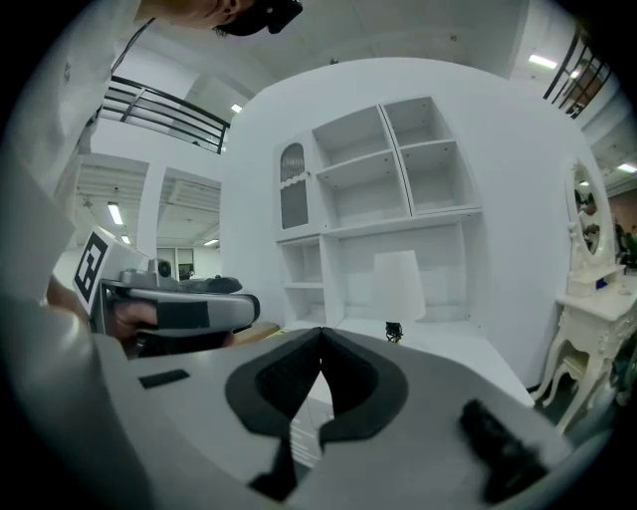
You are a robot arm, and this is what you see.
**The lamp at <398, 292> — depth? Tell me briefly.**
The range from the camera to the lamp at <398, 292> is 34.1 centimetres.

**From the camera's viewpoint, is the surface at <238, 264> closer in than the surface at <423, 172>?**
No.

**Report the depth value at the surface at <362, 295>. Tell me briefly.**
Relative to the camera, the surface at <362, 295> sits at a depth of 87.4 centimetres.

